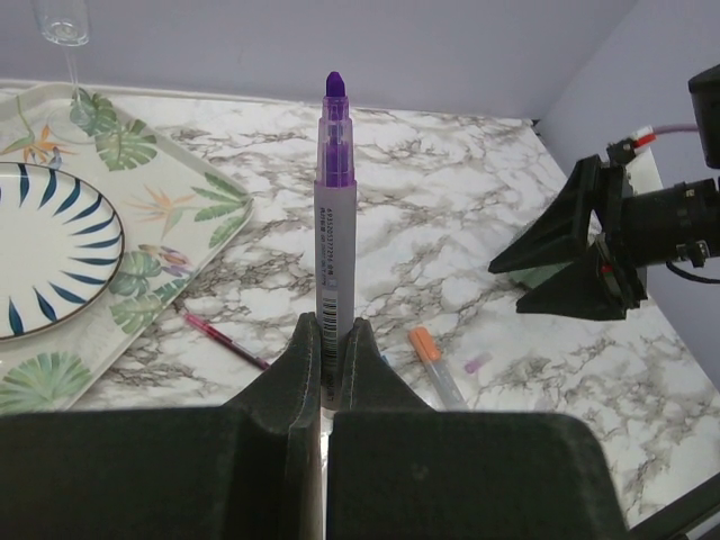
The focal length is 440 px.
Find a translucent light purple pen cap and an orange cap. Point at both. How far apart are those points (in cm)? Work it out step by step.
Translucent light purple pen cap: at (335, 168), depth ≈ 10.6 cm
Orange cap: at (421, 338), depth ≈ 52.5 cm
Gap across the image ≈ 12.6 cm
Depth gap = 52.5 - 10.6 = 41.9 cm
Distance = √(gap across the image² + depth gap²) = √(12.6² + 41.9²) = 43.8 cm
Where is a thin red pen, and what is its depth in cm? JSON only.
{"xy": [194, 320], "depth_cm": 45.3}
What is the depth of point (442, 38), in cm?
71.4
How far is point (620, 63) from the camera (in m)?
0.816
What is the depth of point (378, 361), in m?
0.103
